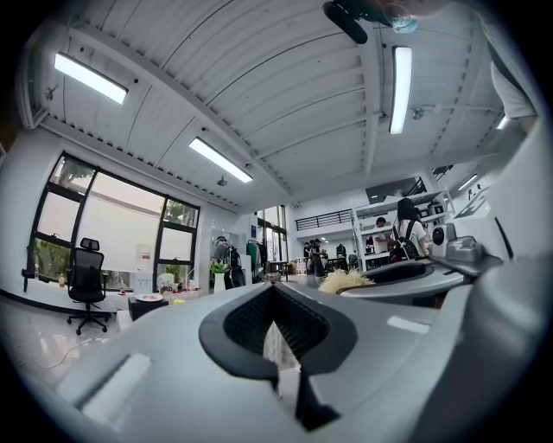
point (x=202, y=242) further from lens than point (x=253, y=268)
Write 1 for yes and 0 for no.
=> 0
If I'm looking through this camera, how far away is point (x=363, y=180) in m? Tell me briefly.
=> The camera is separated from point (x=363, y=180) by 2.63 m.
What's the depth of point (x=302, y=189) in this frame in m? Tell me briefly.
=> The distance between the lens and point (x=302, y=189) is 3.41 m.
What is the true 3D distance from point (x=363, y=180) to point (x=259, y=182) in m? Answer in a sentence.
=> Measured point to point, point (x=363, y=180) and point (x=259, y=182) are 2.52 m apart.
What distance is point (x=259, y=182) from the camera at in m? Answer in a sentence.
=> From the viewpoint of this photo, point (x=259, y=182) is 3.17 m away.
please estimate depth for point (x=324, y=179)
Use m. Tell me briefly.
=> The distance from the camera to point (x=324, y=179) is 3.13 m.
